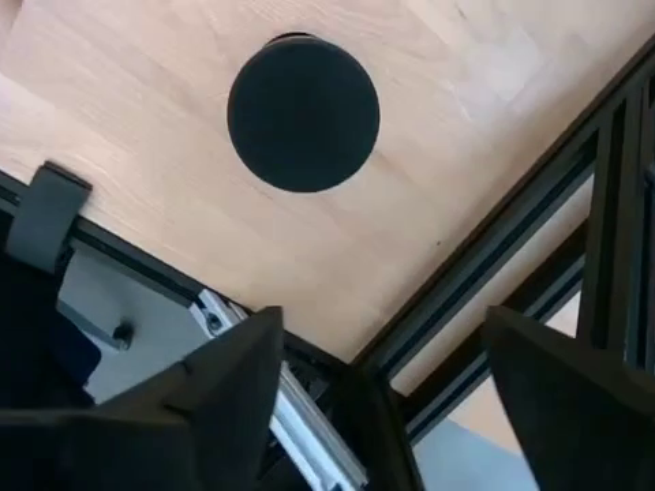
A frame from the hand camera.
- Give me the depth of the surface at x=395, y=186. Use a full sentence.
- Looking through the camera, the surface at x=395, y=186 is about 9.9 in away.
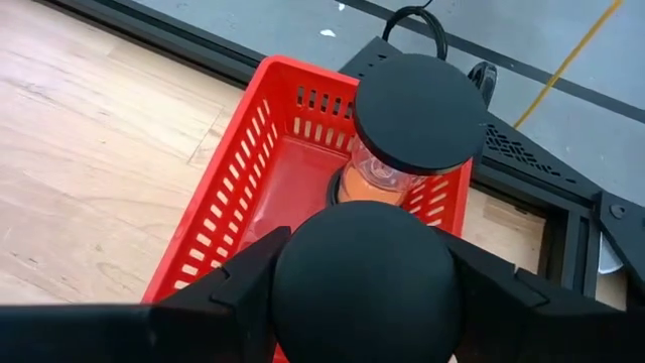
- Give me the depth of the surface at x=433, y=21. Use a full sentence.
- Looking through the camera, the surface at x=433, y=21 is about 42.5 in away.
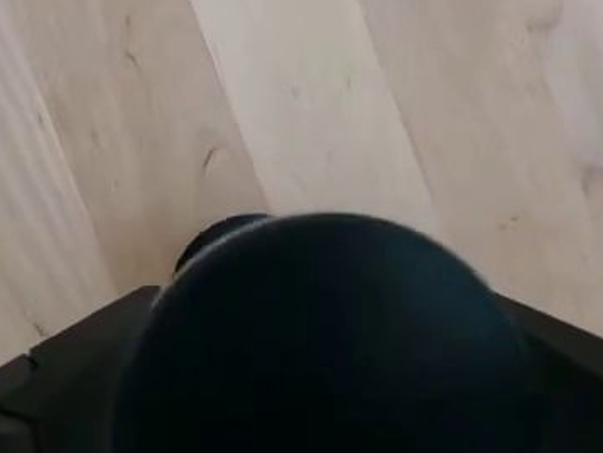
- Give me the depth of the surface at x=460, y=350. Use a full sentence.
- Looking through the camera, the surface at x=460, y=350 is about 2.9 in away.
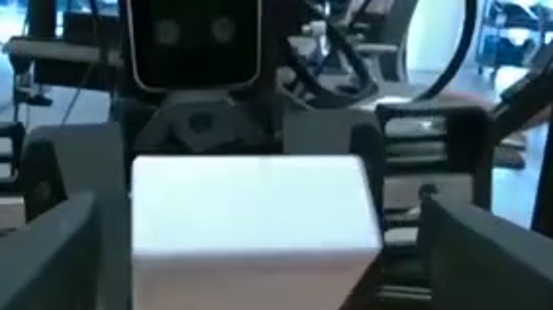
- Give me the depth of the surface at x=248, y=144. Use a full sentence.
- Looking through the camera, the surface at x=248, y=144 is about 8.1 in away.
